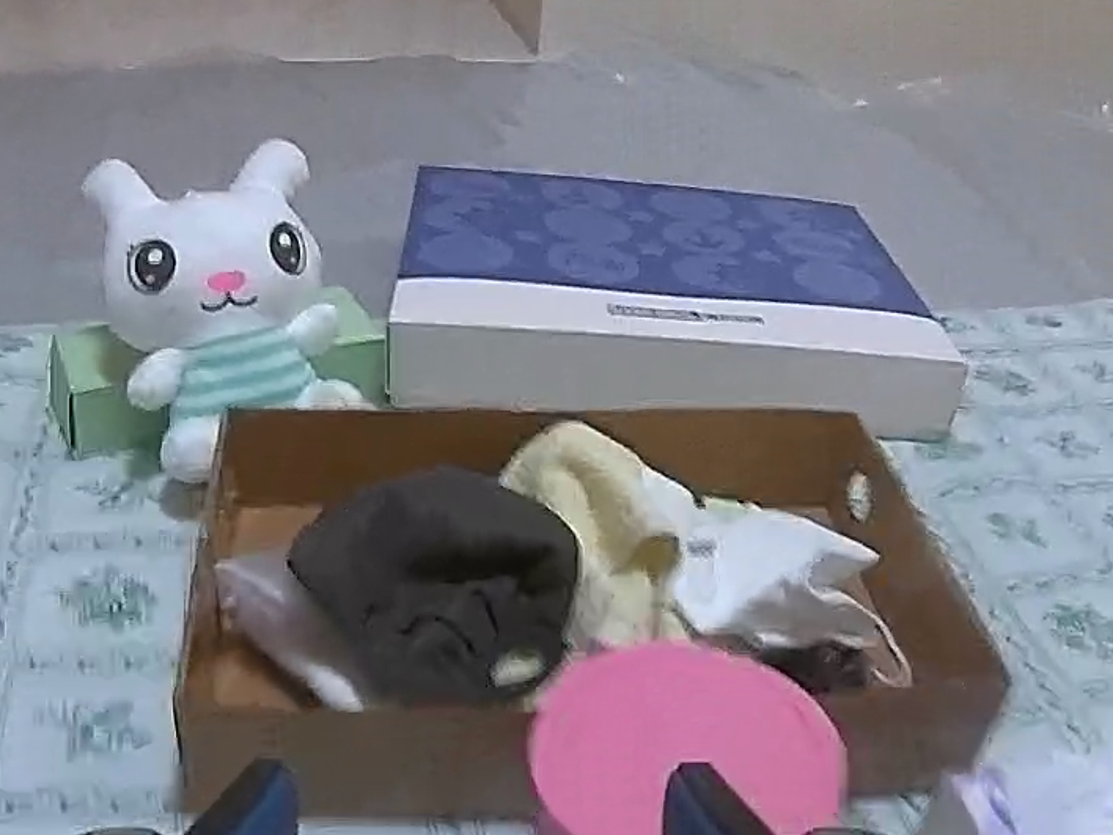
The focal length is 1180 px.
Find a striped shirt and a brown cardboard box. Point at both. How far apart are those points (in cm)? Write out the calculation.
Striped shirt: pixel (253, 367), depth: about 61.1 cm
Brown cardboard box: pixel (436, 757), depth: about 43.5 cm
Offset in the image plane: about 19.7 cm
Depth offset = 61.1 - 43.5 = 17.6 cm
Distance = sqrt(offset in the image plane^2 + depth offset^2) = sqrt(19.7^2 + 17.6^2) = 26.4 cm
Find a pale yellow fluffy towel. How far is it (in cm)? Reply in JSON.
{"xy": [620, 508], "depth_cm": 50.1}
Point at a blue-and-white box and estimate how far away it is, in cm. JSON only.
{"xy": [541, 288], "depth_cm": 72.3}
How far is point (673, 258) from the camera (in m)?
0.781
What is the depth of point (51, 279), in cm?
82.2
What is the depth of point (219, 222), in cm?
60.6
